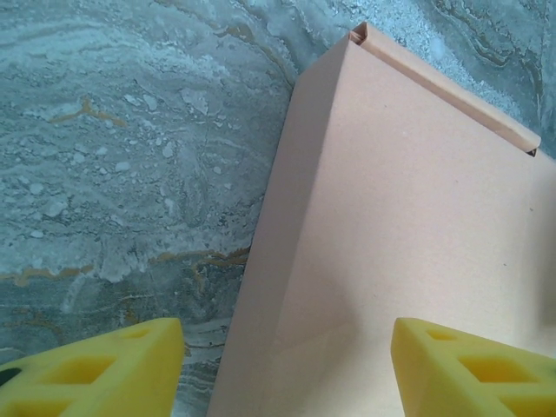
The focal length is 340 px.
From the lens, the spot at column 460, row 153 is about 12 centimetres away.
The range from the camera to the narrow folded strip at column 443, row 82 is 12 centimetres.
Of the two, the spot at column 382, row 26 and the box at column 417, row 226, the one nearest the camera is the box at column 417, row 226.
The spot at column 475, row 146 sits 13 centimetres from the camera.
The distance between the lens and the spot at column 210, row 114 is 12 centimetres.
The spot at column 512, row 206 lies at roughly 14 centimetres from the camera.
